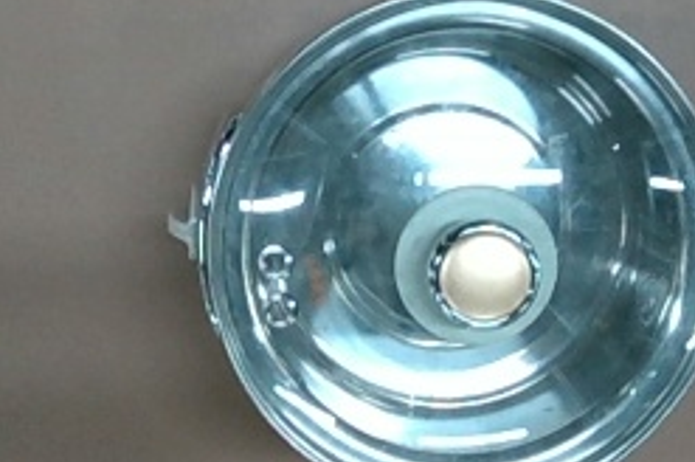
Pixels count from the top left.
What's the distance from my viewpoint to the pot @ (x=454, y=229)?
A. 45.3cm
B. 83.0cm
-> A
Is the pot @ (x=454, y=229) more than 10cm in width?
A. Yes
B. No
-> A
